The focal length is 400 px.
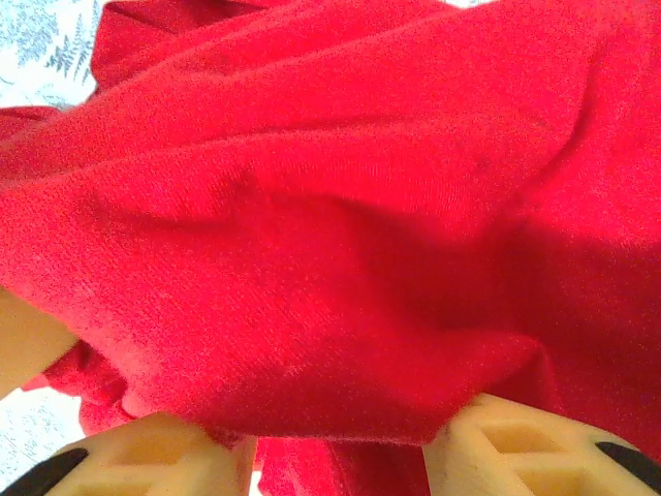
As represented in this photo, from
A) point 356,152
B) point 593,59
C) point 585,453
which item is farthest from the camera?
point 593,59

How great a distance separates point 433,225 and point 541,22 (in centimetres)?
7.3

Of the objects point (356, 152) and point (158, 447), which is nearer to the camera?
point (158, 447)

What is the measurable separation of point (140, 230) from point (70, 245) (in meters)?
0.01

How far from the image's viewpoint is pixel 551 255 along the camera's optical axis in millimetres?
123

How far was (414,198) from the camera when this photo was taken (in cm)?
10.2

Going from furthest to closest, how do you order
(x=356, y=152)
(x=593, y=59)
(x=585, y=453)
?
1. (x=593, y=59)
2. (x=356, y=152)
3. (x=585, y=453)

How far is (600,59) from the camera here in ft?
0.41

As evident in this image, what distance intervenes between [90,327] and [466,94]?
0.358ft

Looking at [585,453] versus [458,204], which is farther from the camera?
[458,204]

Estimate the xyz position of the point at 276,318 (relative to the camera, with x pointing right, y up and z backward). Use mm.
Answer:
(-10, -12, -70)

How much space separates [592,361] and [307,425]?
0.10m

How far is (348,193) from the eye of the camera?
0.314ft

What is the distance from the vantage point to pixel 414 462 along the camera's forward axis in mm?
104

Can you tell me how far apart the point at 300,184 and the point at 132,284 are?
4.0 centimetres

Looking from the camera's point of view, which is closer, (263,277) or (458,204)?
(263,277)

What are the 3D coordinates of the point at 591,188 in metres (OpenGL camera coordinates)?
(0.079, 0.018, -0.122)

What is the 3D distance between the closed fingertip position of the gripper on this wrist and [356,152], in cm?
5.9

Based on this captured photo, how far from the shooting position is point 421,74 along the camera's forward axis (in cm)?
11.3

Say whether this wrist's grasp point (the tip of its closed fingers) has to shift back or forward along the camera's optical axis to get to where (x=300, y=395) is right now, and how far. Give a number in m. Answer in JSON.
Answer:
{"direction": "back", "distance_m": 0.027}

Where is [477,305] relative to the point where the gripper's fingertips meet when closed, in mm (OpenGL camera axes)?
(41, 19, -24)

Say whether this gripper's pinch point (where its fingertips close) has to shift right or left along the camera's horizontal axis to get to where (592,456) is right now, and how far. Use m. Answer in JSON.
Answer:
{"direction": "right", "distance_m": 0.037}

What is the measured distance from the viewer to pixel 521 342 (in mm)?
94

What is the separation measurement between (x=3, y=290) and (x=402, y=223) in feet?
0.28

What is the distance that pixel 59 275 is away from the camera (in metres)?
0.07

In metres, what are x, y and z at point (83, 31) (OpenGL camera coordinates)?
(-0.194, 0.167, -0.308)

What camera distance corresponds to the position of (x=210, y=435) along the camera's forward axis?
0.224 feet
